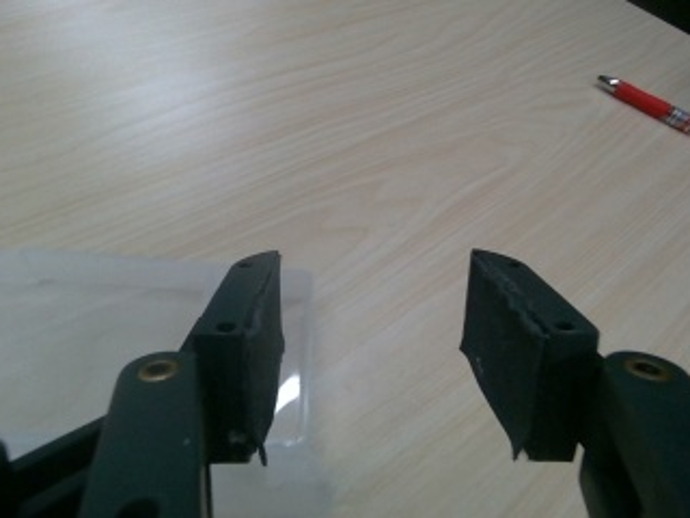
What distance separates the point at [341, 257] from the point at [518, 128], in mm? About 172mm.
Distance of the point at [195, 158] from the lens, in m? 0.254m or so.
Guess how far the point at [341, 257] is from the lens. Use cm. The camera is 23.1cm from the point at [341, 257].
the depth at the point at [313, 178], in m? The point at [313, 178] sits about 0.260m away.
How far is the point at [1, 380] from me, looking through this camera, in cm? It's about 17.2cm away.
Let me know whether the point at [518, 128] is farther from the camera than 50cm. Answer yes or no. No.
